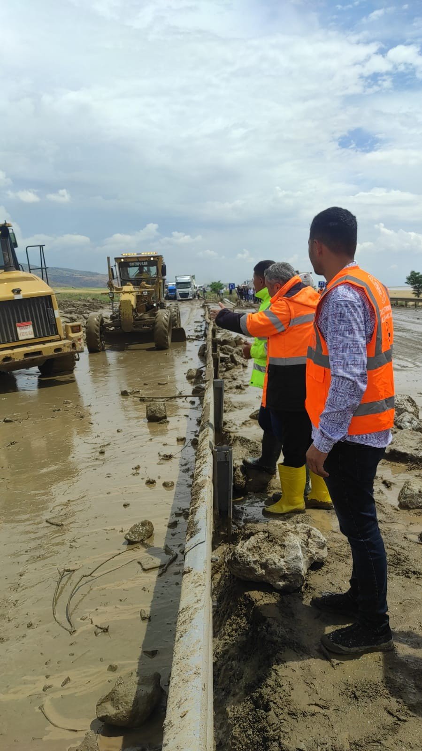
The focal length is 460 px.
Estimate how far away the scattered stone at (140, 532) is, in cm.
350.0
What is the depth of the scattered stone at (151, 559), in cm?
323.2
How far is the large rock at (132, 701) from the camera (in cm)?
205.1
